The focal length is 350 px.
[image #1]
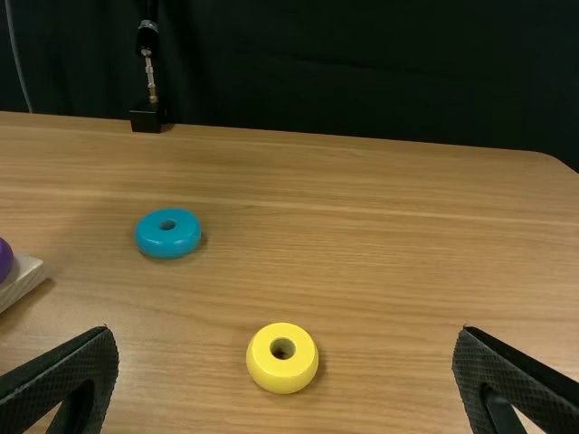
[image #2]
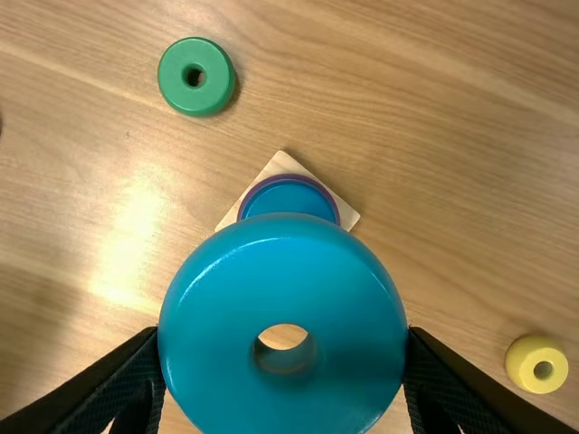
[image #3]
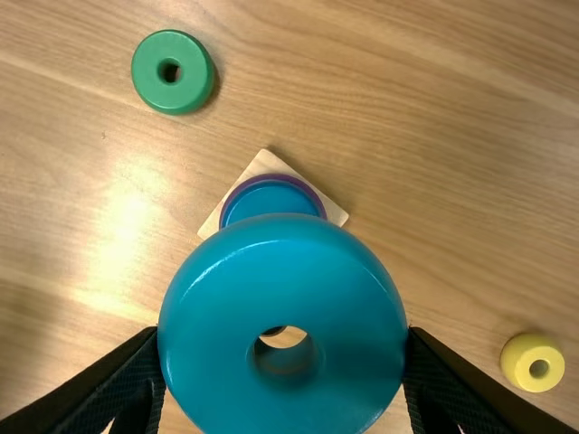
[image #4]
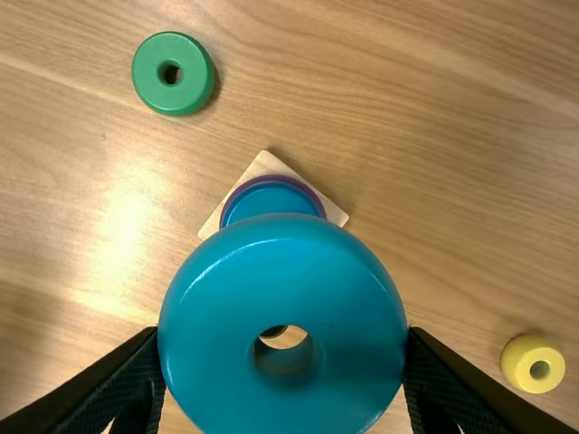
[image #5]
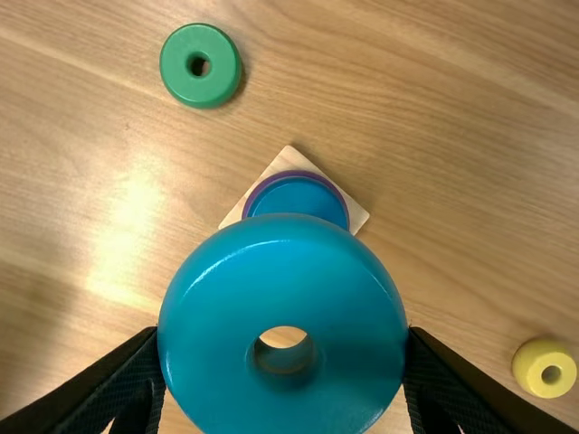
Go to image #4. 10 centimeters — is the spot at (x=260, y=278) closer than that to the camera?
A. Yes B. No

A. Yes

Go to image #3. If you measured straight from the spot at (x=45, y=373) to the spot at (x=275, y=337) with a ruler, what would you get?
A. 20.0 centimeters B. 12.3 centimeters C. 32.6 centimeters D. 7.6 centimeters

A. 20.0 centimeters

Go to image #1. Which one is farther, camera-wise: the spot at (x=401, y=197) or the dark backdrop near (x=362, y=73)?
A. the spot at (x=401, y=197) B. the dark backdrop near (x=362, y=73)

B. the dark backdrop near (x=362, y=73)

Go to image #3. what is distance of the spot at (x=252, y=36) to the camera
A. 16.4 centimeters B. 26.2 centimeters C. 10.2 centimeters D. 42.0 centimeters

B. 26.2 centimeters

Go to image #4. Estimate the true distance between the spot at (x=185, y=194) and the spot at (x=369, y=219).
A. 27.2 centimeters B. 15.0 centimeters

B. 15.0 centimeters

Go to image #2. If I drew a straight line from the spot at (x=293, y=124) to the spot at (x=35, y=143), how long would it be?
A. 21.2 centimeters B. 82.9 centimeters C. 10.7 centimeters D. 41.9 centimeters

A. 21.2 centimeters

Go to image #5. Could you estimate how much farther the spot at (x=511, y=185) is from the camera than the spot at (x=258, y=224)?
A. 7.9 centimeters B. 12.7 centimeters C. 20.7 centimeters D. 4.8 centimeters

C. 20.7 centimeters

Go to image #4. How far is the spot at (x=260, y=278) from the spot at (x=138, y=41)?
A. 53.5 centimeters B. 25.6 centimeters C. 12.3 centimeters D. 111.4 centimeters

B. 25.6 centimeters

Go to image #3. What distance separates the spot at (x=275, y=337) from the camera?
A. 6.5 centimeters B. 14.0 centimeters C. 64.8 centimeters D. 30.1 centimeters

D. 30.1 centimeters

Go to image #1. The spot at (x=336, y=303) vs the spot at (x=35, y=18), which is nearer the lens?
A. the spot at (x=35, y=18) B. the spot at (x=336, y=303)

B. the spot at (x=336, y=303)

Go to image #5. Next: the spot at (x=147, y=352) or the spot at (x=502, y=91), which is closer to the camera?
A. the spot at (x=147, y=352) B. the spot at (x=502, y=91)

A. the spot at (x=147, y=352)

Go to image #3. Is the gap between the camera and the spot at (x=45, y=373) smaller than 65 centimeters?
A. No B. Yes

B. Yes

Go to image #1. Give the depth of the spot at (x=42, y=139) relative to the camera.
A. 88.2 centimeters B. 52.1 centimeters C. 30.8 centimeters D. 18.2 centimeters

B. 52.1 centimeters

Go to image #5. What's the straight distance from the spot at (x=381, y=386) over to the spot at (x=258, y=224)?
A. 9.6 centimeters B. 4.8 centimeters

B. 4.8 centimeters

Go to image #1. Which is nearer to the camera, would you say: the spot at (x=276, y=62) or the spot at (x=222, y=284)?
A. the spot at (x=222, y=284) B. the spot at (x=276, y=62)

A. the spot at (x=222, y=284)

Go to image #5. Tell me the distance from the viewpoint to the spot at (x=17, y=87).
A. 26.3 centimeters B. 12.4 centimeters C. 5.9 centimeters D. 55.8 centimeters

A. 26.3 centimeters

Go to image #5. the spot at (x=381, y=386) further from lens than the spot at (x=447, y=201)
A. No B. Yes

A. No

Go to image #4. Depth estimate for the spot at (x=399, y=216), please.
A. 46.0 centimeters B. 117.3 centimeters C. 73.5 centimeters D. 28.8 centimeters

D. 28.8 centimeters

